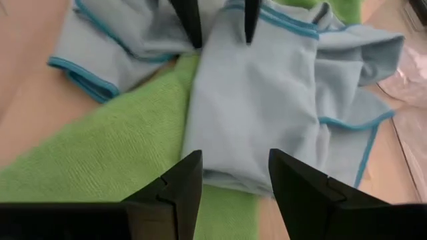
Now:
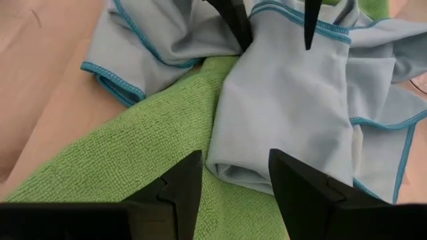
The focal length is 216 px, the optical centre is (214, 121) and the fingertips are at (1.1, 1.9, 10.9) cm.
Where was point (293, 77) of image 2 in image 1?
[263, 75]
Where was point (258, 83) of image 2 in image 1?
[230, 81]
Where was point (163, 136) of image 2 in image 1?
[135, 138]
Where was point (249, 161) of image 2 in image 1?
[222, 160]
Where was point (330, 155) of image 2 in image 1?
[298, 152]
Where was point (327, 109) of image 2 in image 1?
[296, 106]
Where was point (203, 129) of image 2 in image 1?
[175, 129]
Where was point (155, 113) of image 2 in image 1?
[126, 114]
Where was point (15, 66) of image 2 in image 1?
out of view
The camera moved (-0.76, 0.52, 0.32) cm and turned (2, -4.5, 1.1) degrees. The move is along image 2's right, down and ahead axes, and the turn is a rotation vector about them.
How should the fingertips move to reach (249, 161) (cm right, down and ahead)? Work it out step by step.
Match in image 1: (222, 160)
Lens distortion: small
With the camera's turn undone = (222, 160) rotated by (-2, 4.5, -1.1) degrees = (240, 168)
Parallax in x = 240 - 249 = -9 px, too small to triangulate
Estimated depth ~ 15.1 cm
Right of the camera = (x - centre x) * depth / focal length = (249 - 214) * 15.1 / 216 = 2.4 cm
Down from the camera = (y - centre y) * depth / focal length = (161 - 121) * 15.1 / 216 = 2.8 cm
From the fingertips = (right, down, depth) - fingertips = (2.4, 2.8, 15.1) - (1.1, 1.9, 10.9) = (1.3, 0.9, 4.2) cm
Would closing now pinch that exact spot? no
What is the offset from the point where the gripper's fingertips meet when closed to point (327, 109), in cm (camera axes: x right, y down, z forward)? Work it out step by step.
Match in image 1: (296, 106)
Lens distortion: small, but there's too little parallax to triangulate reliably
Estimated depth ~ 18.1 cm
Right of the camera = (x - centre x) * depth / focal length = (327 - 214) * 18.1 / 216 = 9.5 cm
Down from the camera = (y - centre y) * depth / focal length = (109 - 121) * 18.1 / 216 = -1.0 cm
From the fingertips = (right, down, depth) - fingertips = (9.5, -1.0, 18.1) - (1.1, 1.9, 10.9) = (8.4, -2.9, 7.2) cm
Would closing now pinch that exact spot? no
